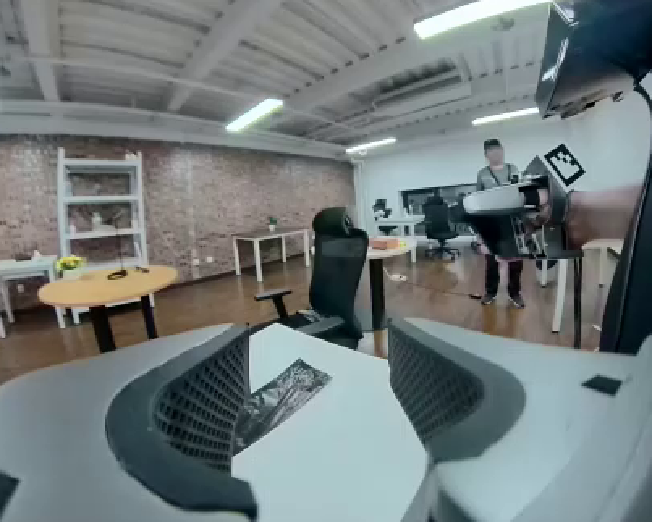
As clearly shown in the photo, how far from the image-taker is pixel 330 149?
18.258 ft

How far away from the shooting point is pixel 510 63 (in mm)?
2335

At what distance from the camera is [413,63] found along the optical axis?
6.708 feet

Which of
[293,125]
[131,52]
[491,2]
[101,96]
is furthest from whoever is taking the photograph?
[293,125]

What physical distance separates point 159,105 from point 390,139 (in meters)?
4.544

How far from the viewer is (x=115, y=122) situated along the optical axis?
2370 millimetres

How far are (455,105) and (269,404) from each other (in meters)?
5.621

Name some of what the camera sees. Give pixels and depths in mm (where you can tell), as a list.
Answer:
- bag [283,393]: 548 mm
- table [322,471]

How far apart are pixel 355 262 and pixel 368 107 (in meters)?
3.963

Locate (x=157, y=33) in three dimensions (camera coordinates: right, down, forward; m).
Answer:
(-1.642, -2.073, 1.366)

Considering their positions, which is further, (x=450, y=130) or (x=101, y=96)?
(x=450, y=130)

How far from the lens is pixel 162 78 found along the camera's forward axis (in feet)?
5.492

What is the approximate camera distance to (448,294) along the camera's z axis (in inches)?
110.89

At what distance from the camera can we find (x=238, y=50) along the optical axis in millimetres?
1934

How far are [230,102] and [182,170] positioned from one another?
1.352m

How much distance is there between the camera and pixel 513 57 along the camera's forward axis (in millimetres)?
2164

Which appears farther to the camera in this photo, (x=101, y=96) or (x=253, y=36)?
(x=101, y=96)

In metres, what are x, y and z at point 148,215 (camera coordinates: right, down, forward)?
(-2.614, -0.549, 3.065)
